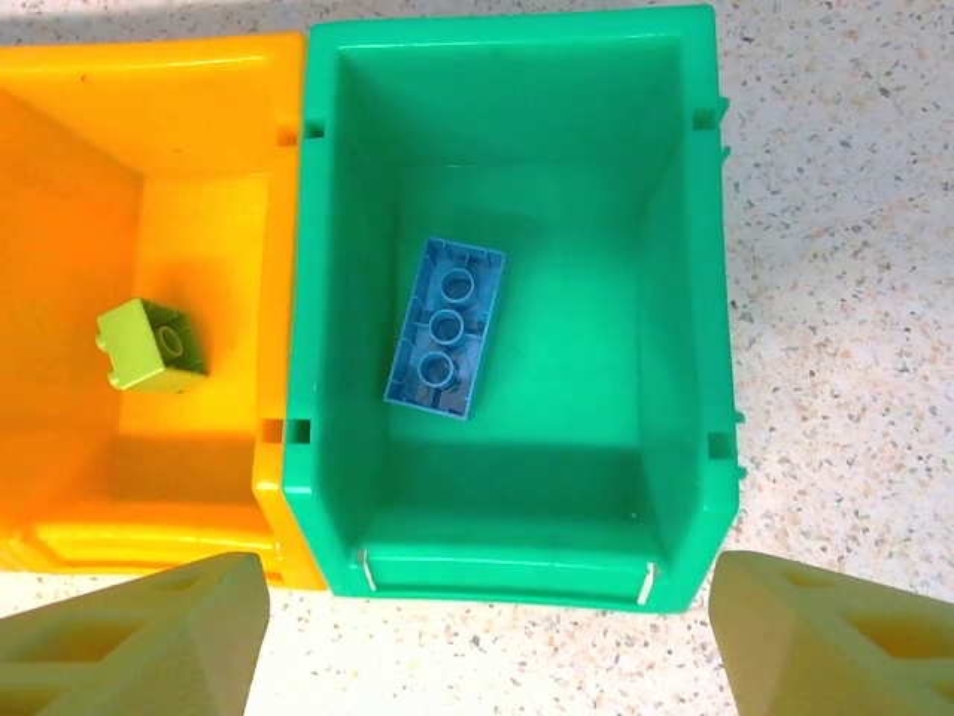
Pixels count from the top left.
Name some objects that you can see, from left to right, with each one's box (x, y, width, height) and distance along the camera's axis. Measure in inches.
- orange plastic bin: [0, 34, 323, 554]; 10.1 in
- lime green toy brick: [95, 298, 112, 94]; 8.6 in
- green plastic bin: [283, 6, 458, 606]; 8.9 in
- blue toy brick: [385, 239, 120, 180]; 8.7 in

